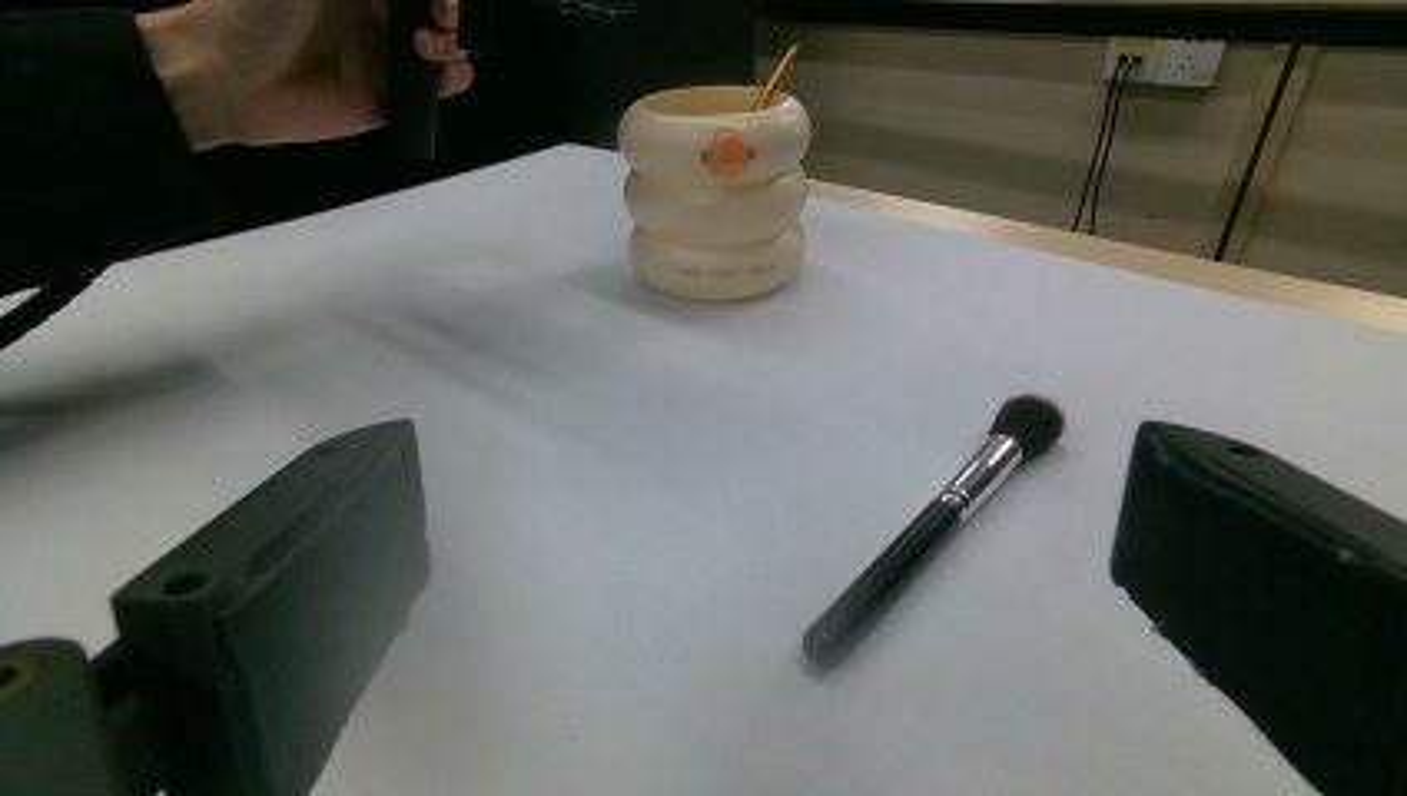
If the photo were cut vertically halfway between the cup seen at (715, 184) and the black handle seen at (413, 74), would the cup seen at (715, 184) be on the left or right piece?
right

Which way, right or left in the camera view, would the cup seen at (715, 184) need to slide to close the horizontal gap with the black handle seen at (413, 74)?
left

